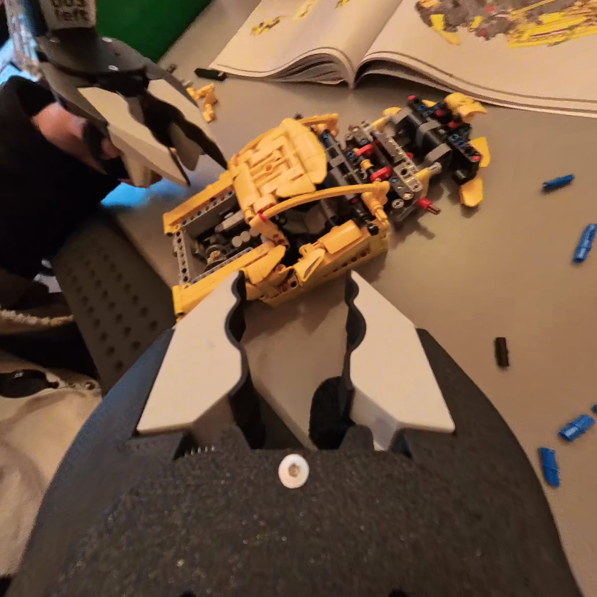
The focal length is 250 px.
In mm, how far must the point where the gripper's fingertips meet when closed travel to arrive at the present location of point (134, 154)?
163

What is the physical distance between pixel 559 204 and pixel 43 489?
40.4 centimetres

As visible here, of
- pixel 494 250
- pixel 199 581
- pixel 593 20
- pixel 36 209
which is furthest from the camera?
pixel 36 209

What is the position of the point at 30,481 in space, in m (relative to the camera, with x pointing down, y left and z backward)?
(0.133, 0.195, -0.182)

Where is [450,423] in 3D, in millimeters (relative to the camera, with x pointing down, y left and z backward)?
(31, -37, -62)

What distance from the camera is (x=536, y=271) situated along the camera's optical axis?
151 mm

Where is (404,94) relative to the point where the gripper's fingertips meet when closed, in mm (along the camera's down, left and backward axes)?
(-172, -98, -78)

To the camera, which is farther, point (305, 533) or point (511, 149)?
point (511, 149)

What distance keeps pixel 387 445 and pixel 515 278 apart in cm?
15.0

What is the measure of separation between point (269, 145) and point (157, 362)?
0.15m

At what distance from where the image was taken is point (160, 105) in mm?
219

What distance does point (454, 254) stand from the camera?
0.561 feet

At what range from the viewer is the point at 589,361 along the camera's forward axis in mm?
130

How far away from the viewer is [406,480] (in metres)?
0.05

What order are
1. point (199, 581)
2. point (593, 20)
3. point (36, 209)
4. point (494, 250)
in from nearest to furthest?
point (199, 581) < point (494, 250) < point (593, 20) < point (36, 209)

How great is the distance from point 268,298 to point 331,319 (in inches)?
1.98

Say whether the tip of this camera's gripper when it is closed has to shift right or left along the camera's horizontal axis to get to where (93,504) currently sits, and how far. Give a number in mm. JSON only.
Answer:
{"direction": "left", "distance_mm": 39}

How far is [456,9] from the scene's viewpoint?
0.21 meters

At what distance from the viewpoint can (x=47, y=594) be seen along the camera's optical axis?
37 millimetres

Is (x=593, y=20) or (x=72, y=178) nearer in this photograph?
(x=593, y=20)

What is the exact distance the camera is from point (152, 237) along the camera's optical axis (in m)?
0.30

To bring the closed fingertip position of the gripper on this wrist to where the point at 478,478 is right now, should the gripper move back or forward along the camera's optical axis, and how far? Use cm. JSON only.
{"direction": "back", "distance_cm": 10.0}

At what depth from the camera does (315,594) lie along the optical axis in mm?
36

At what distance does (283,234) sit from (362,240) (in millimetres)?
53

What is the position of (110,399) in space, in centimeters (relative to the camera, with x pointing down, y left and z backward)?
(2.7, 5.1, -6.8)

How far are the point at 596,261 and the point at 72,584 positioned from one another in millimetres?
237
